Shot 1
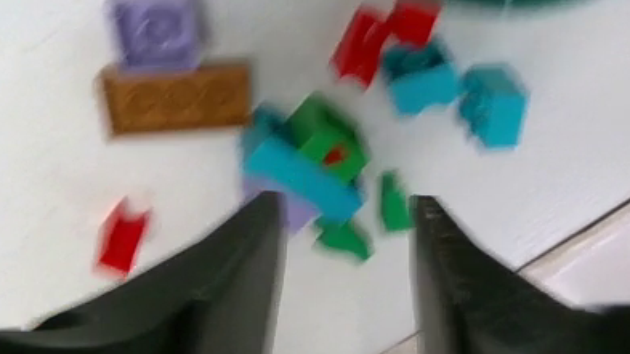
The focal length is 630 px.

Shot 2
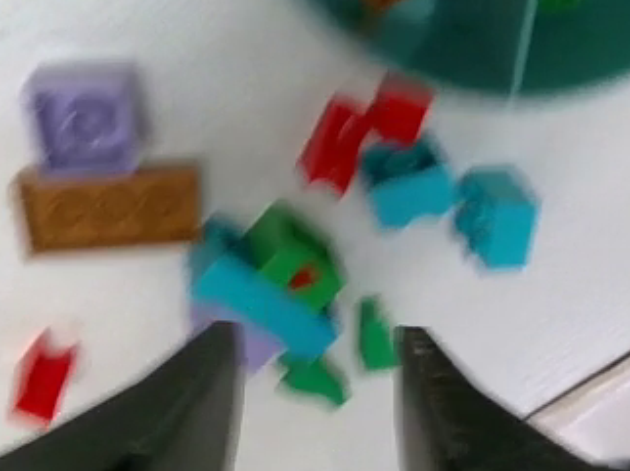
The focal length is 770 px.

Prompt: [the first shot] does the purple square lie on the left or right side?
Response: left

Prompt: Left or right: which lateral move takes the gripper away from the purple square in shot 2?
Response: right

